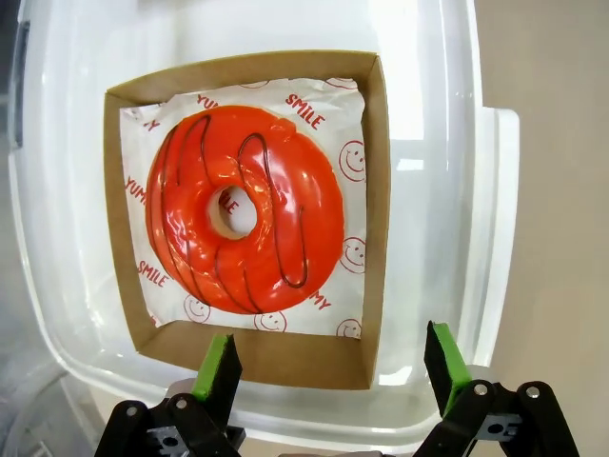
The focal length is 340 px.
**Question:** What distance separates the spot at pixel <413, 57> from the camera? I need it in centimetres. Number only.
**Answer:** 13.5

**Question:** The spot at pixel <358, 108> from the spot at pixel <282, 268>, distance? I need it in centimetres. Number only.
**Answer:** 7.6

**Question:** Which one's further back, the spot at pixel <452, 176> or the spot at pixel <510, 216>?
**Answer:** spot at pixel <452, 176>

